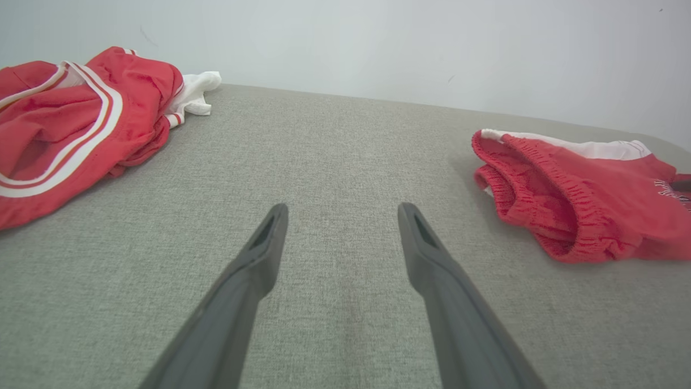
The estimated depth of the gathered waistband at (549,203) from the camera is 20.6 cm.
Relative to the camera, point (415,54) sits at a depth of 54.3 cm.
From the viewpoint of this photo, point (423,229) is 9.4 cm away.
